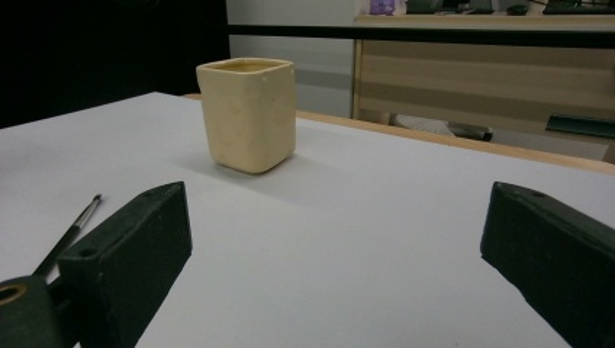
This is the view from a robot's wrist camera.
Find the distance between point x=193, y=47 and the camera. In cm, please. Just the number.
139.7
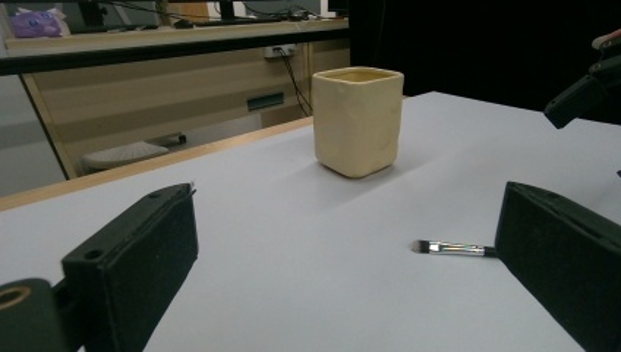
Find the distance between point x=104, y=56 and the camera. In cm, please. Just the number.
94.4
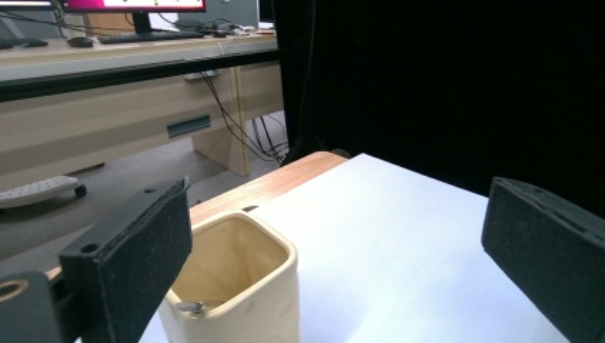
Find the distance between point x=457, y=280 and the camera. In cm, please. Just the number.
31.9
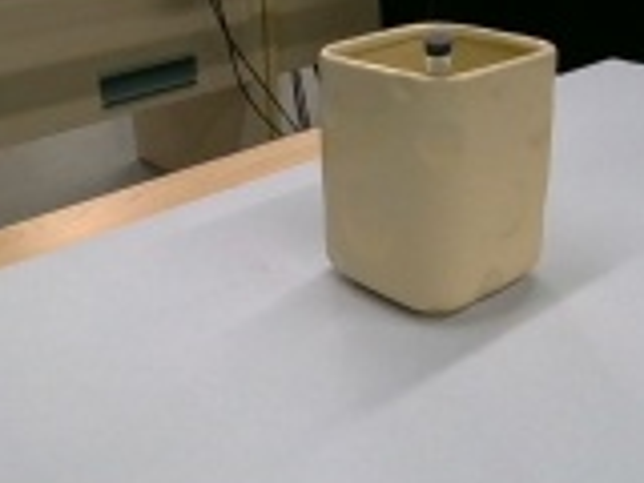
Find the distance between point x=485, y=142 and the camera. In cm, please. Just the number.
35.3
